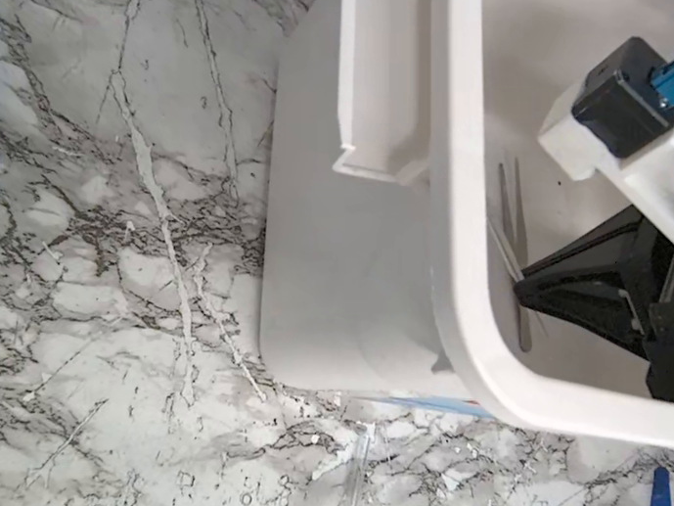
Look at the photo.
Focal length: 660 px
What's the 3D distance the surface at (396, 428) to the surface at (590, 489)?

Looks like 16 cm.

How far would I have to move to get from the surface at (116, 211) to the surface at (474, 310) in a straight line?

Around 19 cm, point to point.

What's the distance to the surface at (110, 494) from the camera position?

That's 27 cm.

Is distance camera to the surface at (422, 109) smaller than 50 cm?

yes

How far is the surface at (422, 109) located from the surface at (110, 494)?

~20 cm

